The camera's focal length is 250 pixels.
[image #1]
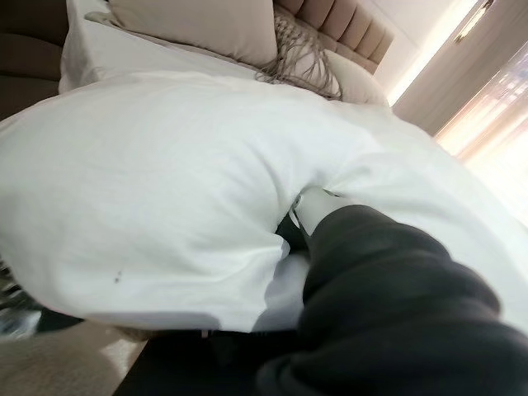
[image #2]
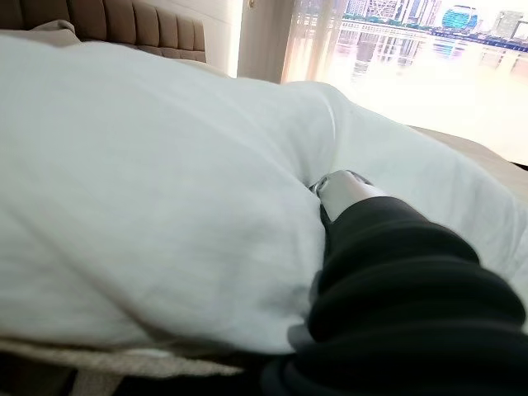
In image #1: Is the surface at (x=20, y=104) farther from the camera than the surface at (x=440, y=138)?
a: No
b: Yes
a: No
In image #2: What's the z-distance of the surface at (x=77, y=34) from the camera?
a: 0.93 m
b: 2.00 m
a: 0.93 m
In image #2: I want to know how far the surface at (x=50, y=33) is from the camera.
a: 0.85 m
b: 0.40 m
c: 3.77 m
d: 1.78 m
a: 0.85 m
